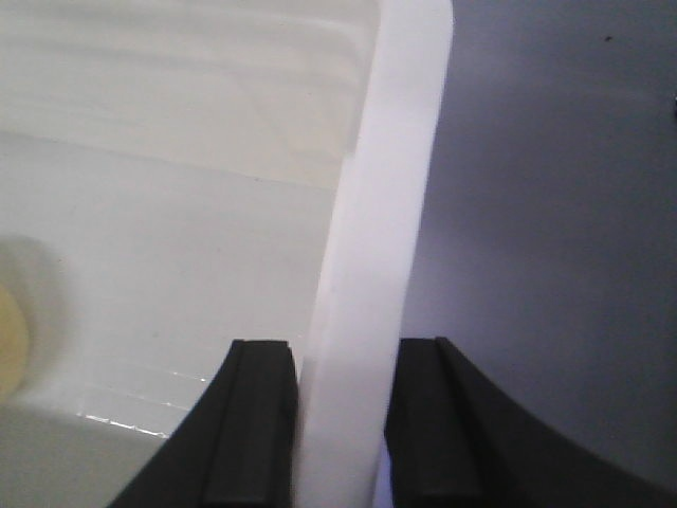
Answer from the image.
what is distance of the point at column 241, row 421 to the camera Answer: 8.7 centimetres.
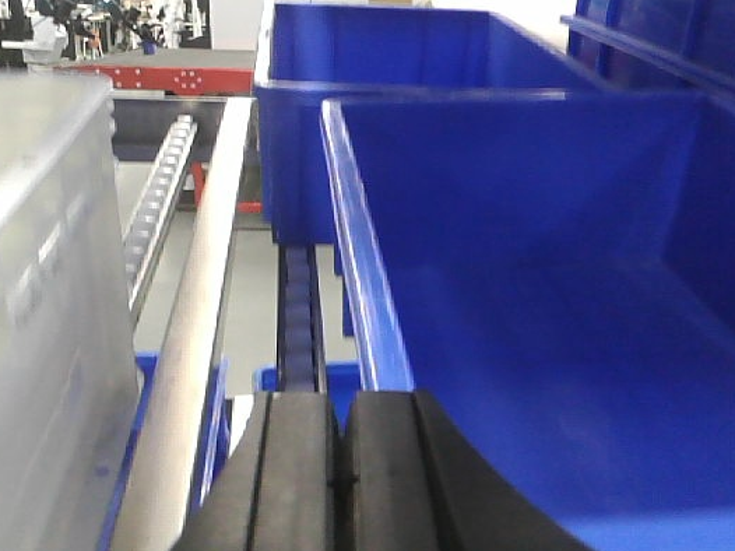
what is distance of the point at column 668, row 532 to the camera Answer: 21.3 centimetres.
